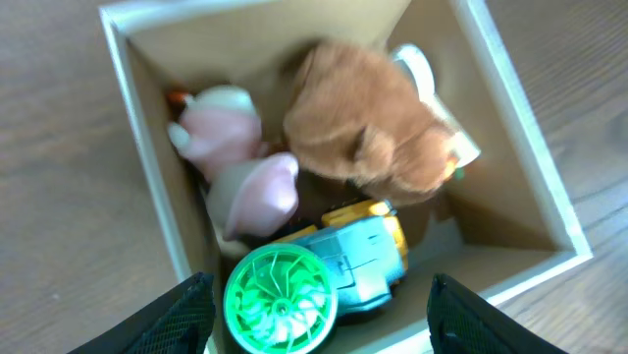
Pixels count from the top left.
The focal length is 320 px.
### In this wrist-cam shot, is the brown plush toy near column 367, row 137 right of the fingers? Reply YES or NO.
YES.

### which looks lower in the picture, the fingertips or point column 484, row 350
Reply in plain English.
Point column 484, row 350 is lower in the picture.

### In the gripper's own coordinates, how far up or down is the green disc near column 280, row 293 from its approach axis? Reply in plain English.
On the wrist cam picture, the green disc near column 280, row 293 is away from where the fingers aim, vertically, by 3.7 cm down.

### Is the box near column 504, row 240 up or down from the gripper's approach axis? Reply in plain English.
For pointing at the box near column 504, row 240, the required vertical shift in the gripper's frame is down.

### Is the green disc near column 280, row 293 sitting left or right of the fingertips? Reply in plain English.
With the gripper as reference, the green disc near column 280, row 293 sits to the left.

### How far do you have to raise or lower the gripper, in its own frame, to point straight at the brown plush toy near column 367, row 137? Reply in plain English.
The TCP, moving up or down in the tool frame to center on the brown plush toy near column 367, row 137, needs to go 1.6 cm up.

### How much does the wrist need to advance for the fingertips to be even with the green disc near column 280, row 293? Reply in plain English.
The along-axis distance from the fingertips to the green disc near column 280, row 293 works out to 3.5 cm.

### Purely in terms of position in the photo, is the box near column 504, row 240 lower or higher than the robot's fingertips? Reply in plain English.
In the photo, the box near column 504, row 240 appears higher than the robot's fingertips.

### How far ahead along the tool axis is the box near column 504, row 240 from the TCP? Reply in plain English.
The forward offset of the box near column 504, row 240 from the gripper's fingertips along the gripper's axis is 9.8 cm.

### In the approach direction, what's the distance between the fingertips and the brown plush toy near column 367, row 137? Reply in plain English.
To be level with the brown plush toy near column 367, row 137, the gripper must still advance 9.2 cm.

